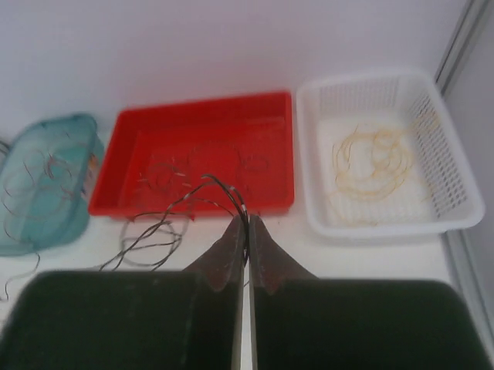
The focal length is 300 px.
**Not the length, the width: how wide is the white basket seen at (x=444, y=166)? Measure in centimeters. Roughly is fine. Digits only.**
28

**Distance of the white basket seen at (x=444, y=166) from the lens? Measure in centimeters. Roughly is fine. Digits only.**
55

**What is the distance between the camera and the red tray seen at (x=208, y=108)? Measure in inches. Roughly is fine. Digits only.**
29

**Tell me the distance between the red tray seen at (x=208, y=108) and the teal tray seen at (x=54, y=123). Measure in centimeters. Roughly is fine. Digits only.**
43

